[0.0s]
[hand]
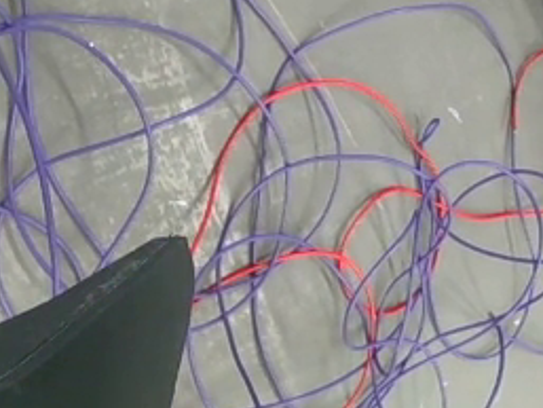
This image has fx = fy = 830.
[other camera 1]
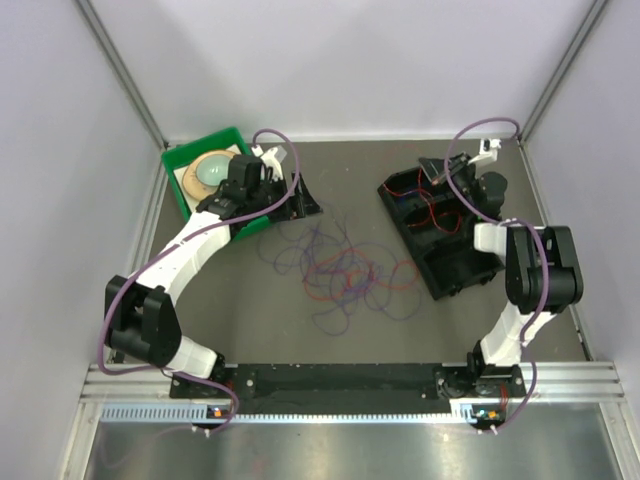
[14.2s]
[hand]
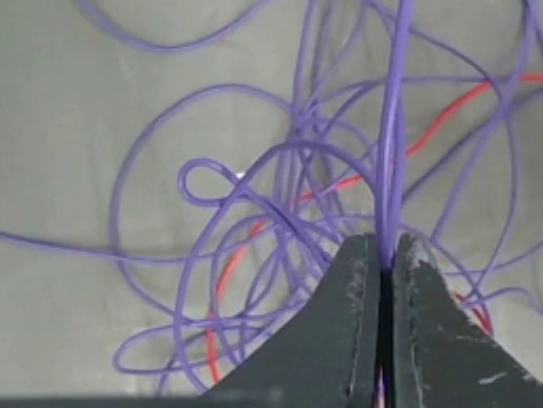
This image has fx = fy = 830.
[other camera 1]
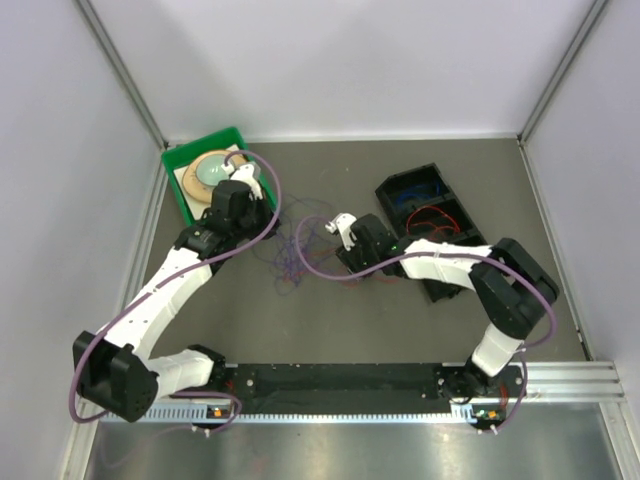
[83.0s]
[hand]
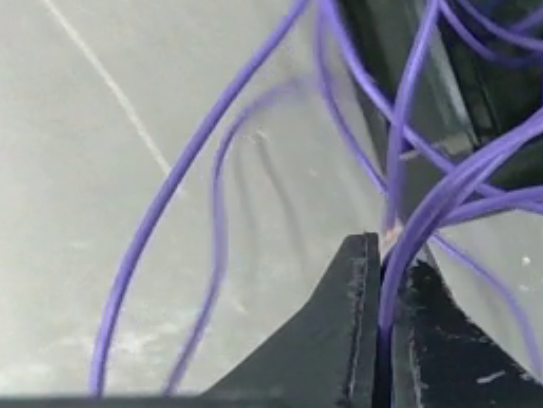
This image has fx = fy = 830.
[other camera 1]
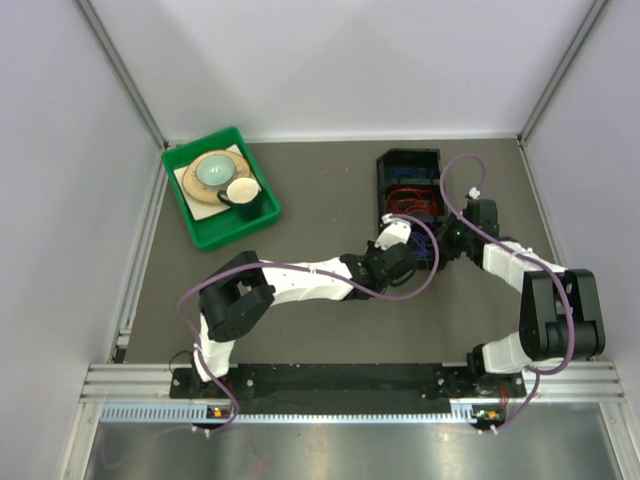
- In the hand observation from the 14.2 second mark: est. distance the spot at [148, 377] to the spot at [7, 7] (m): 0.146
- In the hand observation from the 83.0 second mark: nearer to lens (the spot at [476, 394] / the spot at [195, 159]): spot at [476, 394]
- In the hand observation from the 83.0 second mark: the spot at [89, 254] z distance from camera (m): 0.218
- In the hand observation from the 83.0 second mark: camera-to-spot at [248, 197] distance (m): 0.208
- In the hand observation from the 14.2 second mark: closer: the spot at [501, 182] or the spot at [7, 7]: spot at [7, 7]
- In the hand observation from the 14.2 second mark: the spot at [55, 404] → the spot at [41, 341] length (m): 0.292
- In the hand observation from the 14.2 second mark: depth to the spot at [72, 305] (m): 0.318
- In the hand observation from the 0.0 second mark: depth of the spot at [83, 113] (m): 0.304
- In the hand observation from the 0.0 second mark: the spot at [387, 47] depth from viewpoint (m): 0.366
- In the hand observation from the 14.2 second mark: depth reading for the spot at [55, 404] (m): 0.037
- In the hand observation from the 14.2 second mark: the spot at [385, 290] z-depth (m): 0.116
